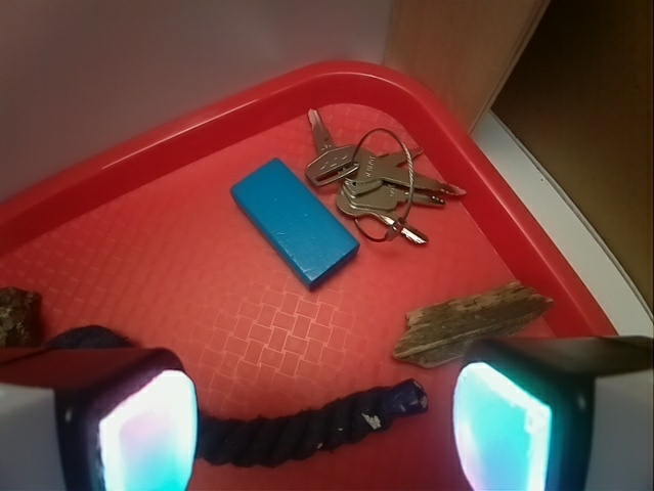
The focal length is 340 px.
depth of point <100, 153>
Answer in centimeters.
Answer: 16.8 cm.
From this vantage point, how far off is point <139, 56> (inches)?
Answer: 5.7 in.
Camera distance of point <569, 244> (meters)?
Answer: 0.173 m.
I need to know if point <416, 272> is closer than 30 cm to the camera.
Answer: Yes.
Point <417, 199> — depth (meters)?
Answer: 0.172 m.
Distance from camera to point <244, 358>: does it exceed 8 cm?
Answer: Yes.
